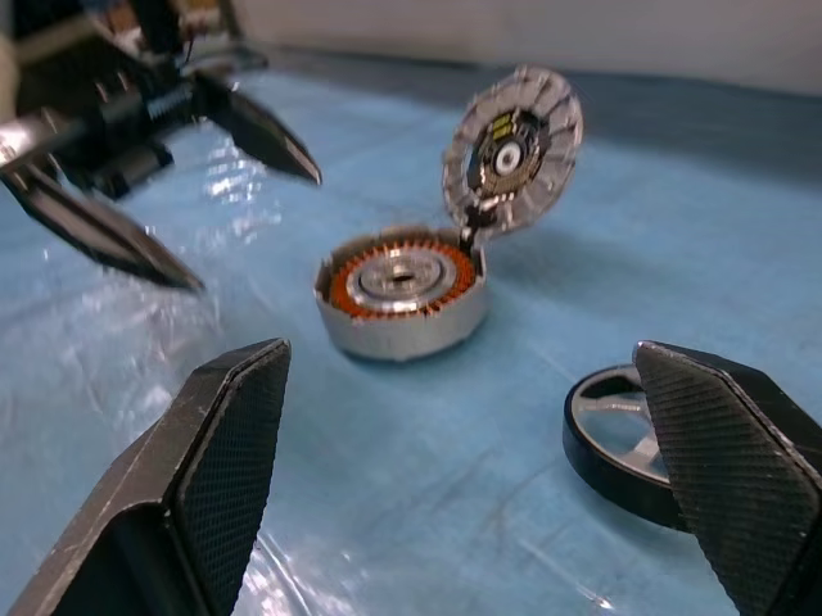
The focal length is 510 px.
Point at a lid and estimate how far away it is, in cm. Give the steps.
Location: (518, 137)
Edge pixels: (470, 233), (556, 73)
Size in pixels = sqrt((556 - 470)^2 + (233 - 73)^2) = 182 px
Actual size: about 9.4 cm
Distance = focal length * actual size / size in pixels = 510 * 9.4 / 182 = 26.3 cm
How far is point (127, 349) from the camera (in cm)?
30.2
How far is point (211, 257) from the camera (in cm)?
38.0
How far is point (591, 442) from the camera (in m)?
0.177
